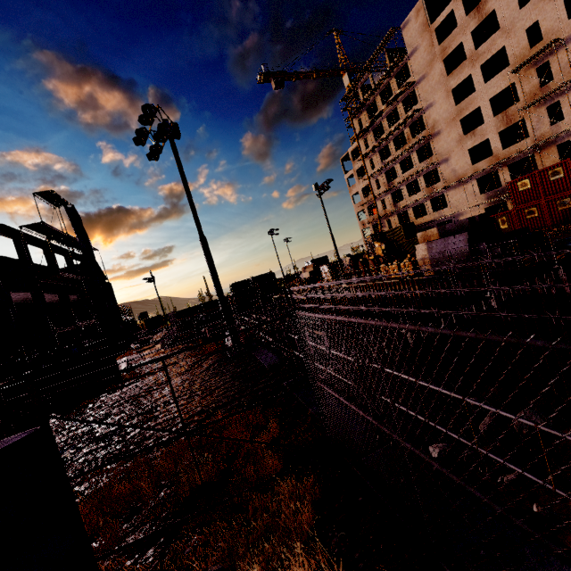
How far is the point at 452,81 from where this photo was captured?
36875 mm

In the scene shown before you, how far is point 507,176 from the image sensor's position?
34.3m

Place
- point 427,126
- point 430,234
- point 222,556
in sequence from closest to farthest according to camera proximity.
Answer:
point 222,556 → point 430,234 → point 427,126

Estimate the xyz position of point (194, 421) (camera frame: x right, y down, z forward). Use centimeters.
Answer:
(-228, 343, 720)

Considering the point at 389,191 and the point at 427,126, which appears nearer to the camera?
the point at 427,126

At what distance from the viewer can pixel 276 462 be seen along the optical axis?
456 cm

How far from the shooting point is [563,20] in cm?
2628

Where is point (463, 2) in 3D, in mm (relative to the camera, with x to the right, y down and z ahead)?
(20807, -33114, 33375)

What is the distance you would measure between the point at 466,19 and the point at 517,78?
10.1 meters

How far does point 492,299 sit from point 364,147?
5337cm

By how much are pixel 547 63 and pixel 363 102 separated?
26.5 metres

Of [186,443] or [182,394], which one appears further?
[182,394]

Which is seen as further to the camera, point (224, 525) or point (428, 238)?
point (428, 238)

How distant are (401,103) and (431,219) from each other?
1889 cm

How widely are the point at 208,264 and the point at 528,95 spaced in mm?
38829

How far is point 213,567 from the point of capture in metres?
3.20

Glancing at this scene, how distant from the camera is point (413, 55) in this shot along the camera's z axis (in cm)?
4081

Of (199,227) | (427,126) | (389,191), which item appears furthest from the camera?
(389,191)

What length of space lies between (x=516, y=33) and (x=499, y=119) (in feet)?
25.4

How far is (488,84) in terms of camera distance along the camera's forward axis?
3328 cm

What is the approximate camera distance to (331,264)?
34.2 metres

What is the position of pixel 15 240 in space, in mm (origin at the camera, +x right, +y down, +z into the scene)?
(-19202, -3206, 20312)

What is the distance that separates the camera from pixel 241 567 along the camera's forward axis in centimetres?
305
